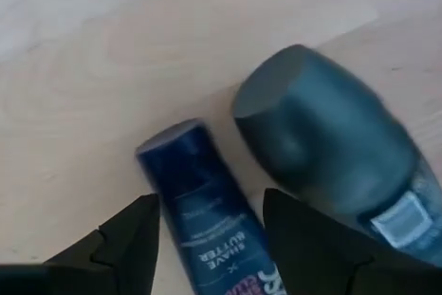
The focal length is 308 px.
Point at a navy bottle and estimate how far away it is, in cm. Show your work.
Pixel: (203, 213)
Endpoints: (174, 244), (253, 210)
Apparent span = √((253 − 174)² + (244 − 210)²) = 86 px
Actual span ≈ 3.2 cm
Distance = focal length × actual span / apparent span = 308 × 3.2 / 86 = 11.5 cm
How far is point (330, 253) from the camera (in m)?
0.07
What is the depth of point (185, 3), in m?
0.12
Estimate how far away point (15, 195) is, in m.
0.13
